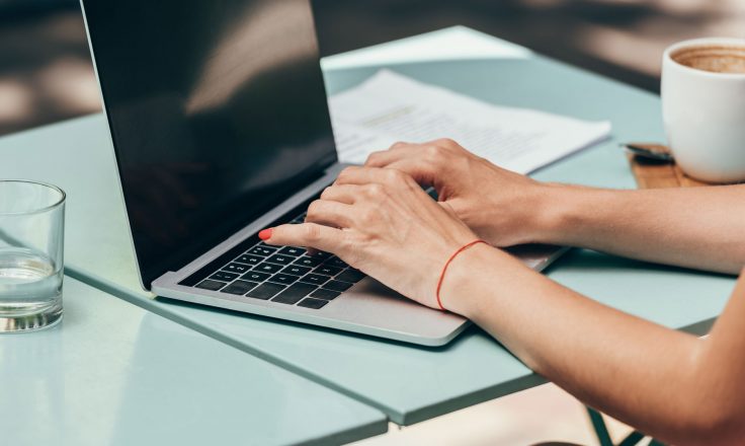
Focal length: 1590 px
- Distance from the red string bracelet near column 448, row 264 to the stack of paper near column 454, row 121?
- about 0.44 m
- Is the red string bracelet set back farther from the camera than the stack of paper? (yes/no)
- no
- What's the z-distance of pixel column 90, row 198 from the camera?
- about 1.48 m
- So how far away from us is pixel column 724, row 86 in this picture?
- about 1.44 m
- Let me know the depth of pixel column 220, row 173.
- about 1.37 m
- I'd like the distance from the camera to pixel column 70, row 308.
- about 1.28 m
- What is the Euclidean distance between pixel column 220, row 173 and pixel column 724, row 86?
- about 0.46 m
- How far are pixel column 70, row 308 and pixel column 90, row 198 from each other?
- about 0.22 m
